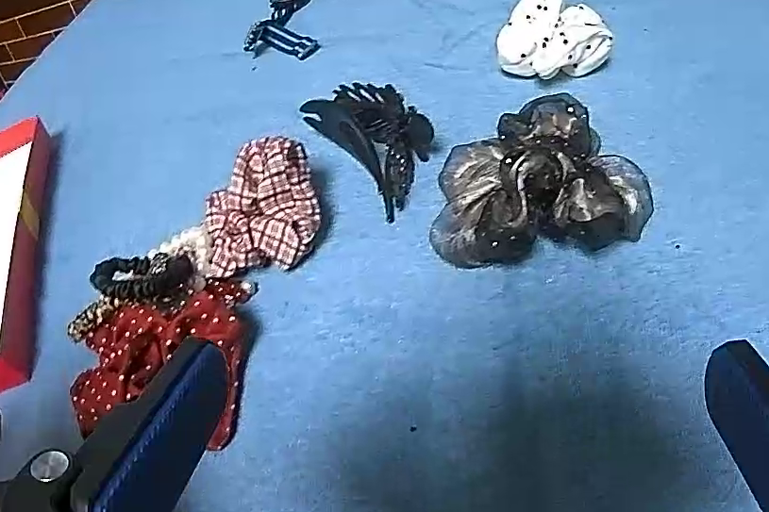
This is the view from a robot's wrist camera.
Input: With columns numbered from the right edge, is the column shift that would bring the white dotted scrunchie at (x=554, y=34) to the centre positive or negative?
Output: Positive
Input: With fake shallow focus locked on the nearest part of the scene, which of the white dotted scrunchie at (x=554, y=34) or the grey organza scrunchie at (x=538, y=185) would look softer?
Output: The white dotted scrunchie
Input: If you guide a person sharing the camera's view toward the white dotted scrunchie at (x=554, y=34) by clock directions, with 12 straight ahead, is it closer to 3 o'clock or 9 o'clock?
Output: 3 o'clock
